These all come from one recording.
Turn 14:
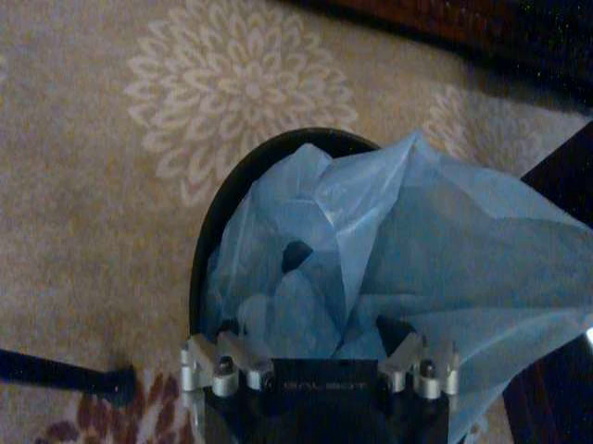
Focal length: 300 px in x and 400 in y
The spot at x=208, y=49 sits 0.61 m from the camera.
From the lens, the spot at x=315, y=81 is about 0.66 m away.
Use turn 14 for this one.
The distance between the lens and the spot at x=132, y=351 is 0.39 m.
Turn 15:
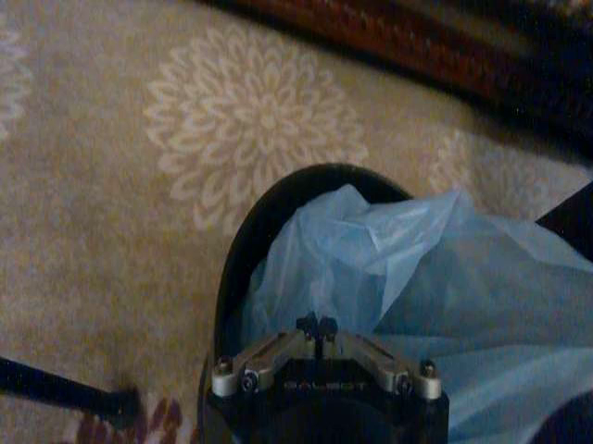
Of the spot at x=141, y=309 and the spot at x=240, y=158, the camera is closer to the spot at x=141, y=309.
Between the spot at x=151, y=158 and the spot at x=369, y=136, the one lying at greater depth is the spot at x=369, y=136.
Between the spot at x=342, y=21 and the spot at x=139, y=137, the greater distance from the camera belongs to the spot at x=342, y=21.
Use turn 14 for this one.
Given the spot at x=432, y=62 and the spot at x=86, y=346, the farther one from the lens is the spot at x=432, y=62.
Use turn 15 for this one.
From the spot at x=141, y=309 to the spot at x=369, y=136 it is 0.53 m.
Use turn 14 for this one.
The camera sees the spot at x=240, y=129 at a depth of 0.56 m.
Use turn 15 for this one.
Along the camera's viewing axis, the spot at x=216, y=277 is 0.47 m out.
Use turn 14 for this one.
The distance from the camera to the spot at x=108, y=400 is 0.36 m.
